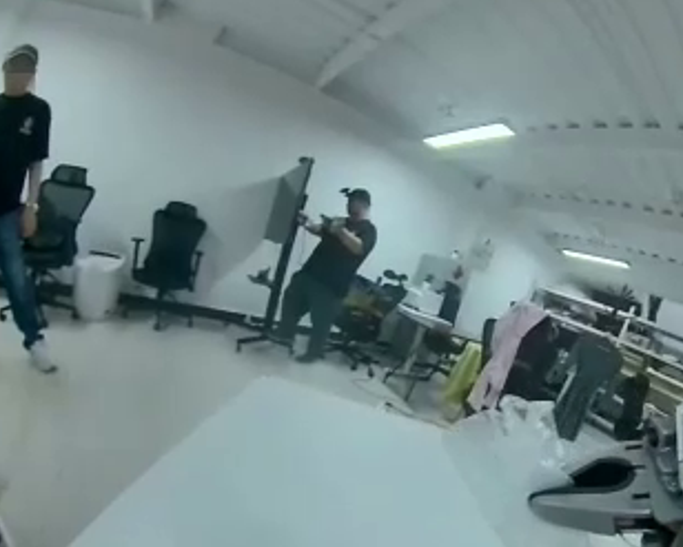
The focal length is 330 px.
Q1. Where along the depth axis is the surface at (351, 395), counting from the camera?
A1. about 260cm

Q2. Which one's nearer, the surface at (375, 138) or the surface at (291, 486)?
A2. the surface at (291, 486)

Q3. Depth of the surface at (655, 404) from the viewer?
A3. about 288cm

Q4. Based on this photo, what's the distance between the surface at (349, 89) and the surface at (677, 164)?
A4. about 333cm

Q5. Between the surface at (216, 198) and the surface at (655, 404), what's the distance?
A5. about 579cm

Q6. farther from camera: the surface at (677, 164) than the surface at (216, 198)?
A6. no

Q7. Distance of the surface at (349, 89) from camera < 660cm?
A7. yes

